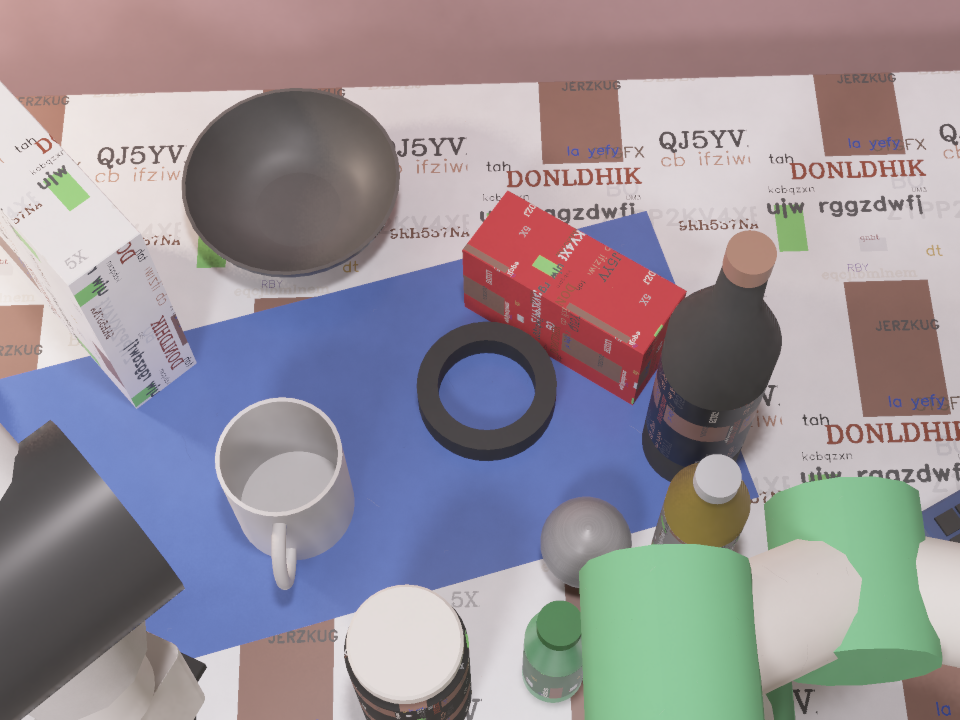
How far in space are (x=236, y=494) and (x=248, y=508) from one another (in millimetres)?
88

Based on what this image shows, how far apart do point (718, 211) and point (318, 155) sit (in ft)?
1.113

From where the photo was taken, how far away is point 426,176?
125.8 centimetres

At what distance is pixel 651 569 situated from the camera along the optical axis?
27.58 inches

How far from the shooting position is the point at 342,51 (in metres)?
1.497

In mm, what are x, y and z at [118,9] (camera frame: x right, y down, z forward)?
(-347, -336, 1428)

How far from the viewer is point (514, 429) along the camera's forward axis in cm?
113.3

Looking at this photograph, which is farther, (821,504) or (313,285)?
(313,285)

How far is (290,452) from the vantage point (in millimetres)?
1149

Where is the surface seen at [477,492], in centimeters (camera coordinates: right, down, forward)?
(-0.2, 10.1, 113.8)

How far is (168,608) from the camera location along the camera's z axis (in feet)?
3.614

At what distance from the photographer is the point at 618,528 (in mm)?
1063

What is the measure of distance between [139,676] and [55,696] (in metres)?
0.063

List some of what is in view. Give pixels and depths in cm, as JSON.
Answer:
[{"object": "bottle", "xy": [553, 652], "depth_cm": 96.8}, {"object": "mug", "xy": [286, 476], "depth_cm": 114.0}]

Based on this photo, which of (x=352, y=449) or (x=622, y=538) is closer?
(x=622, y=538)

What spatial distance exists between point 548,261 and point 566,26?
440 millimetres

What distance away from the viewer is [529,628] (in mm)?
989

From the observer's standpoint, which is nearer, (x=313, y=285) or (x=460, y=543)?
(x=460, y=543)
